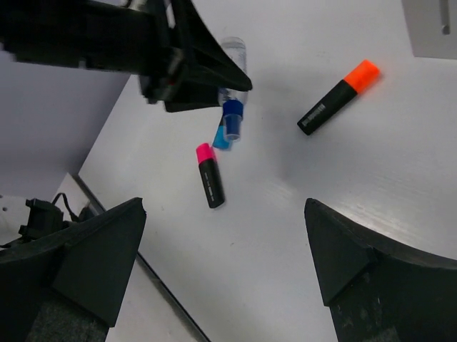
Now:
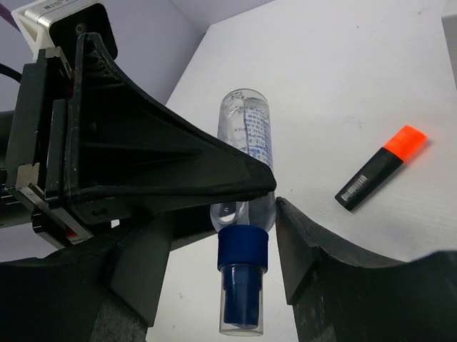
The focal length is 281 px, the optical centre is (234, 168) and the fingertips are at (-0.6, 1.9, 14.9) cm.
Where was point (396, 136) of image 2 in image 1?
[355, 69]
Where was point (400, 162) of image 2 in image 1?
[355, 94]
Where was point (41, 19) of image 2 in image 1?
out of view
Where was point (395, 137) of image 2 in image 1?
[354, 70]
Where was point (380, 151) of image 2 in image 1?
[340, 83]
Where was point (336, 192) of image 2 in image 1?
[299, 119]
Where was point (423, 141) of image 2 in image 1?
[376, 75]
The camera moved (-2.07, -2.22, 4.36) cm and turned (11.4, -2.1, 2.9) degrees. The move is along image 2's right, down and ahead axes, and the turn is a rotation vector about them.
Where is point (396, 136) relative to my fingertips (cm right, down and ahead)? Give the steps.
In image 1: (355, 69)
Lens distortion: small
Corrected for the turn = (355, 69) rotated by (-11.4, 2.1, -2.9) degrees = (357, 121)
Shift in x = 357 - 396 = -39 px
Pixels from centre = 357 - 234 = 123 px
Depth = (focal length * move right - pixels from centre * move ahead) / shift = (281 * (-2.07) - 123 * 4.36) / (-39) = (-581.67 - 536.28) / (-39) = -1117.95 / (-39) = 28.7 cm
Right of the camera ≈ 16.7 cm
Down from the camera ≈ -3.4 cm
From the fingertips = (right, down, depth) - fingertips = (16.7, -3.4, 28.7) - (-0.6, 1.9, 14.9) = (17.3, -5.3, 13.8) cm
Between the fingers? no
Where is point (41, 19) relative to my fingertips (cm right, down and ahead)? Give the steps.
In image 1: out of view, so can't triangulate
Depth ≈ 15.7 cm
Right of the camera ≈ -11.0 cm
Down from the camera ≈ -8.5 cm
From the fingertips = (right, down, depth) - fingertips = (-11.0, -8.5, 15.7) - (-0.6, 1.9, 14.9) = (-10.4, -10.4, 0.8) cm
Between the fingers? no
